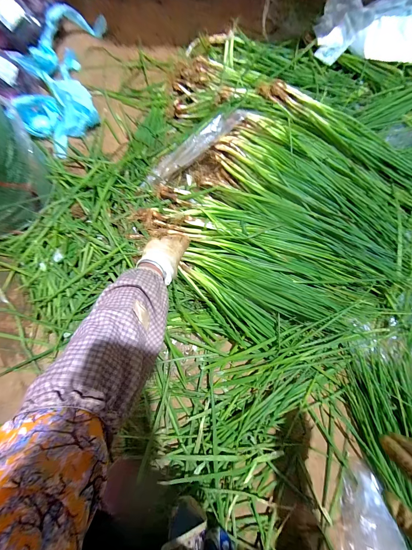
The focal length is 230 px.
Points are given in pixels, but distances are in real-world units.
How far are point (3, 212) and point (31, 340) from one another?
11.45 inches

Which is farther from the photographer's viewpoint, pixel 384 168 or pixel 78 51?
pixel 78 51

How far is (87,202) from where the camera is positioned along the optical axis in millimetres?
556

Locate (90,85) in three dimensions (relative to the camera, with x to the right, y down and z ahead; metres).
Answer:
(-0.347, -0.567, 0.681)

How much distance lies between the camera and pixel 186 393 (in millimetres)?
499

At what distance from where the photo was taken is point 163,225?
20.92 inches

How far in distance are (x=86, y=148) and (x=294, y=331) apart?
28.73 inches

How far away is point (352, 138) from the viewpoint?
22.72 inches

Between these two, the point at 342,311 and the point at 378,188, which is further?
the point at 378,188

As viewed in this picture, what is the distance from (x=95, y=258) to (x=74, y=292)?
0.291 ft

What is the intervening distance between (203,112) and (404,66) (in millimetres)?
639

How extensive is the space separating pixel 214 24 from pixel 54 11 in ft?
1.617

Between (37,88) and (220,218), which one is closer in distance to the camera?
(220,218)

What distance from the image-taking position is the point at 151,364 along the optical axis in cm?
32.4

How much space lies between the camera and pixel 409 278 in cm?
54.2

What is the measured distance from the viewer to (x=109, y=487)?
43.0 centimetres

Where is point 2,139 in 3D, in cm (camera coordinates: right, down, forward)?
(-39.8, -26.5, 44.3)

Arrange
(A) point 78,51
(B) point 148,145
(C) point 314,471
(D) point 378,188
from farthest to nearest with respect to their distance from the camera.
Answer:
(A) point 78,51
(B) point 148,145
(D) point 378,188
(C) point 314,471

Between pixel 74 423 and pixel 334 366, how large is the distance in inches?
20.87

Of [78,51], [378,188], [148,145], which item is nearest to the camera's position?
[378,188]

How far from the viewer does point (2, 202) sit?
1.564 ft

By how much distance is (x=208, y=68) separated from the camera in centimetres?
60.7

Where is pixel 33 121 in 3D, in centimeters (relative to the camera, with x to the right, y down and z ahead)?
(-46.6, -41.4, 61.5)
